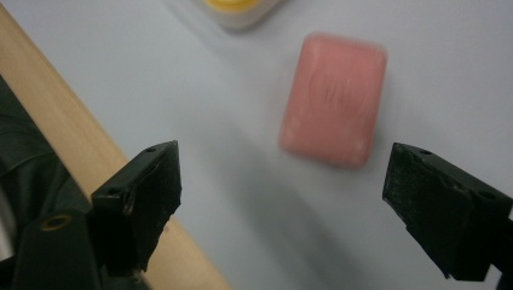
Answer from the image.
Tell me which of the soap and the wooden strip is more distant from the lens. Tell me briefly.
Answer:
Looks like the wooden strip.
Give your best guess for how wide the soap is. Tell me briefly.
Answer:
Probably around 2.0 in.
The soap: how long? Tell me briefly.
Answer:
Probably 3.1 in.
